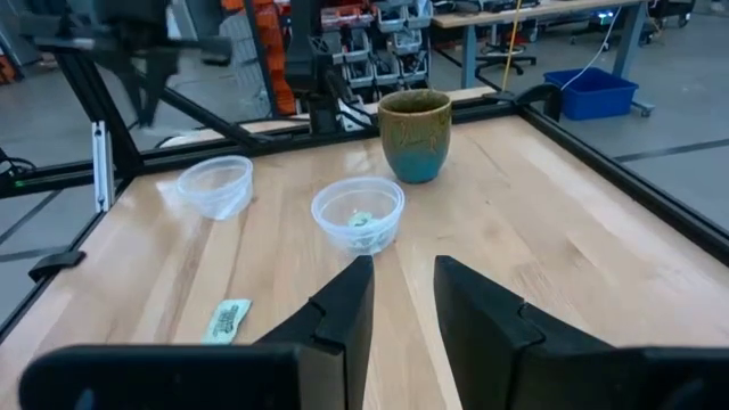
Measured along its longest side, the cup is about 13.6 centimeters.
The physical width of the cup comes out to 8.9 centimeters.
